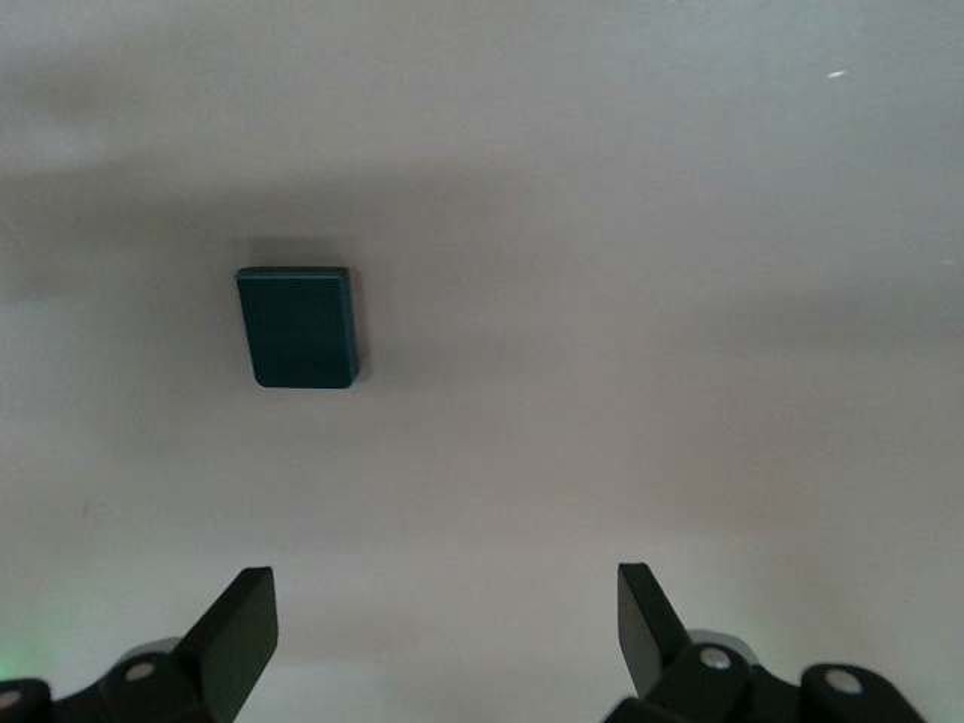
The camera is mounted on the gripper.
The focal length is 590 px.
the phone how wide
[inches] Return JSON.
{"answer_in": 3}

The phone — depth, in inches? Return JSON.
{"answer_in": 15}

